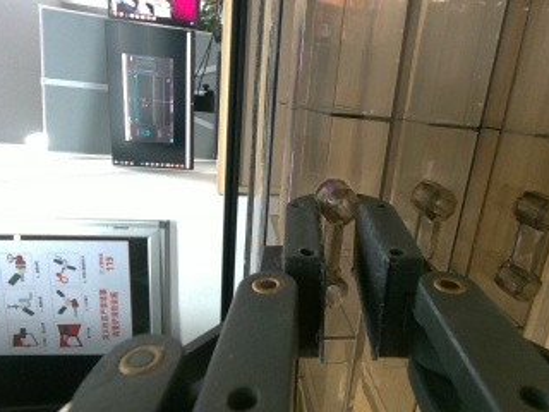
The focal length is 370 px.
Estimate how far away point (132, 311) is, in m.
1.48
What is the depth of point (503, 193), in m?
0.11
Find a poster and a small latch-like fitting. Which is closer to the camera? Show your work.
Poster: at (40, 297), depth ≈ 142.2 cm
Small latch-like fitting: at (537, 208), depth ≈ 11.7 cm
Depths: 11.7 < 142.2
Closer: small latch-like fitting
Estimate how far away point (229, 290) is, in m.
1.20
